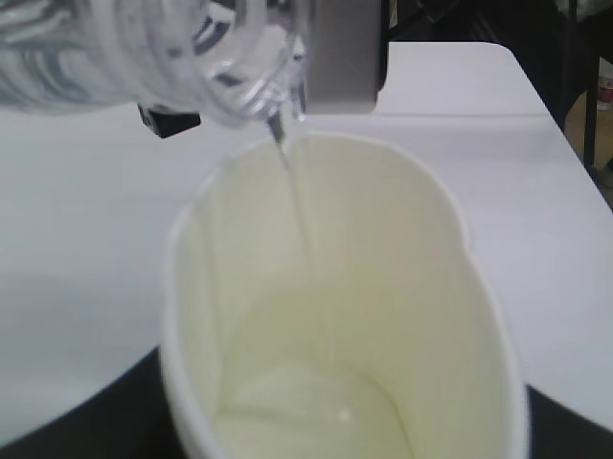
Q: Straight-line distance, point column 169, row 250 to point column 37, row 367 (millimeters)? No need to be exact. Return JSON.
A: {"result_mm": 91}
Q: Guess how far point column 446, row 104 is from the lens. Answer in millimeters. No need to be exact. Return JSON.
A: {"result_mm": 437}
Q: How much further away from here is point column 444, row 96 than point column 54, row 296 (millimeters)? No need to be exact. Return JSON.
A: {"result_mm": 179}
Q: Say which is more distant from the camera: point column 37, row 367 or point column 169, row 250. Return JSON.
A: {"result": "point column 169, row 250"}
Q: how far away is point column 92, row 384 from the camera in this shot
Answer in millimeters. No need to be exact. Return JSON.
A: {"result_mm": 228}
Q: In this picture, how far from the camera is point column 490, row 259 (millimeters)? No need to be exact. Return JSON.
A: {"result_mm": 284}
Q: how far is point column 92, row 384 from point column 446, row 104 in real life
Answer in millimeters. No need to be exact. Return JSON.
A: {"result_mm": 362}
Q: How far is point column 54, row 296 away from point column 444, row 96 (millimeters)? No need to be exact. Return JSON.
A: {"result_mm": 365}
